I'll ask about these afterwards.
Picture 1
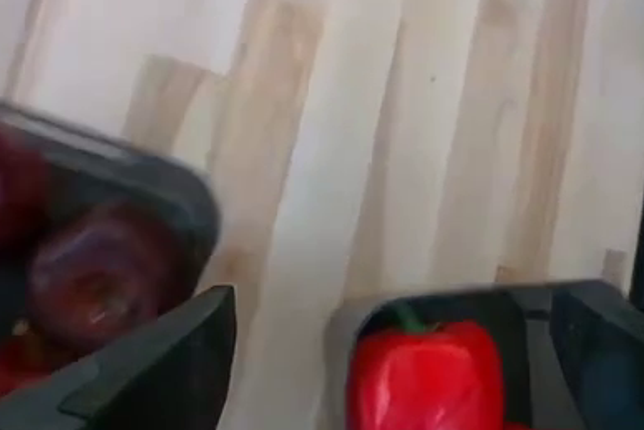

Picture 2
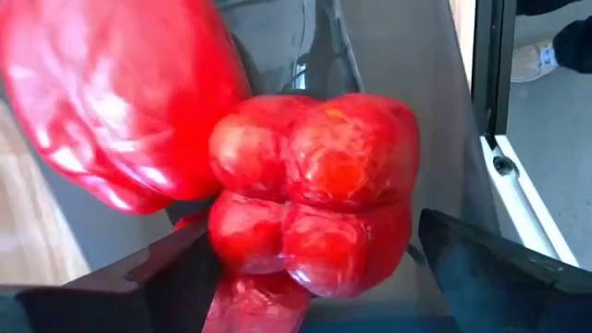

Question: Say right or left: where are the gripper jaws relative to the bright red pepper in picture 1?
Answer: left

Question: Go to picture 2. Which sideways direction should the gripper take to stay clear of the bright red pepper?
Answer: right

